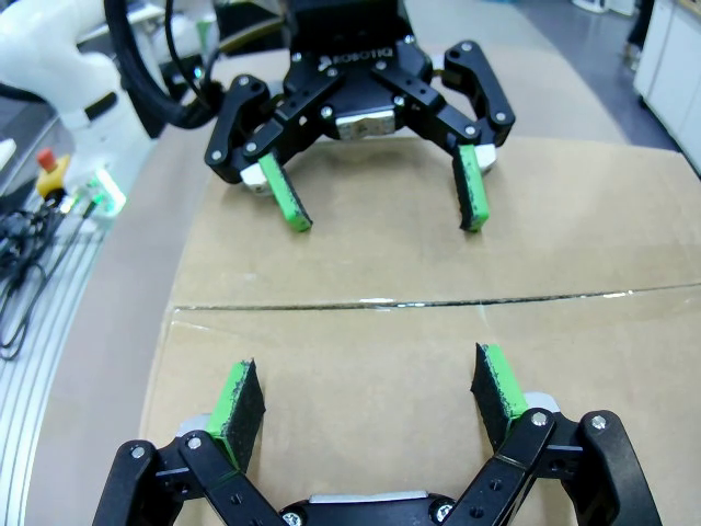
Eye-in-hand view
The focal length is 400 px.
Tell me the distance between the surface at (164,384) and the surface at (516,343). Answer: 15.0 cm
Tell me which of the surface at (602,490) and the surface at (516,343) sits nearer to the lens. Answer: Going with the surface at (602,490).
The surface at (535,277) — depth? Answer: It's about 17.3 cm away.
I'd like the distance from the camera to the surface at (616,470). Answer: Depth: 6.8 cm.
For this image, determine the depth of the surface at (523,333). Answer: It's 15.7 cm away.
